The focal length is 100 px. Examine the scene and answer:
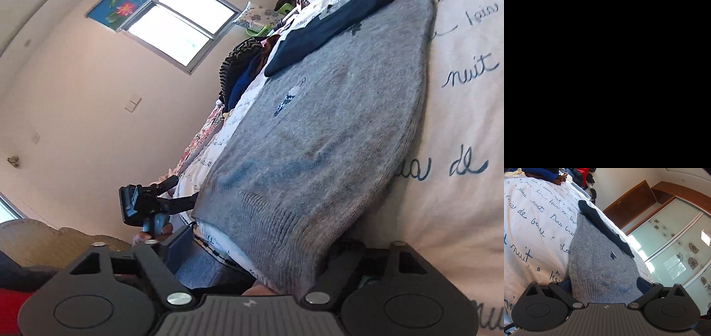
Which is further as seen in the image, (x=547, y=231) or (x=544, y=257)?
(x=547, y=231)

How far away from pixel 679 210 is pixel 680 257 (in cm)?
106.8

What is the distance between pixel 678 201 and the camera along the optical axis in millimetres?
1447

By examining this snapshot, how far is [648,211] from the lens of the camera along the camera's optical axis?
2.703m

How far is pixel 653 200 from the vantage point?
8.507ft

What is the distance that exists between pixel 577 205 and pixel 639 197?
9.321 ft

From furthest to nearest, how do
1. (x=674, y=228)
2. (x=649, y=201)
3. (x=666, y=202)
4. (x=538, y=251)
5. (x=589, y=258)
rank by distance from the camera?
1. (x=649, y=201)
2. (x=666, y=202)
3. (x=674, y=228)
4. (x=589, y=258)
5. (x=538, y=251)

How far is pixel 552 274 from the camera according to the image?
0.108 meters

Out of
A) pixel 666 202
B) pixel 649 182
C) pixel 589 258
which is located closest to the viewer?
pixel 589 258

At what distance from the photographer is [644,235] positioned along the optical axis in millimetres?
1726

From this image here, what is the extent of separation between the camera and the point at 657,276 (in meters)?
1.250

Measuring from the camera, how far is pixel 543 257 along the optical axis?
0.107 metres

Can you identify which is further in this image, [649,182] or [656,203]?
[656,203]

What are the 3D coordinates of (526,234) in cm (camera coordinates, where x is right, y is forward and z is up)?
(-10.8, 9.6, 2.8)

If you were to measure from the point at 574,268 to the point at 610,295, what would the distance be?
0.281ft

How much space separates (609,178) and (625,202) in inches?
33.87

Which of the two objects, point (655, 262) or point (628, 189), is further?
point (628, 189)

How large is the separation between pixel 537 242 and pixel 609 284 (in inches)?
5.85

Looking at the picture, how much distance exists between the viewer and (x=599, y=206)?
8.295 ft

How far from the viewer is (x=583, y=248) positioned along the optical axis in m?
0.205

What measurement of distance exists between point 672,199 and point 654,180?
1.209 metres

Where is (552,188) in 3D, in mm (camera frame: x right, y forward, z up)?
(-203, 261, 251)

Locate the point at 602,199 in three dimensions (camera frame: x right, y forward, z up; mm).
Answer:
(-101, 2383, 1547)
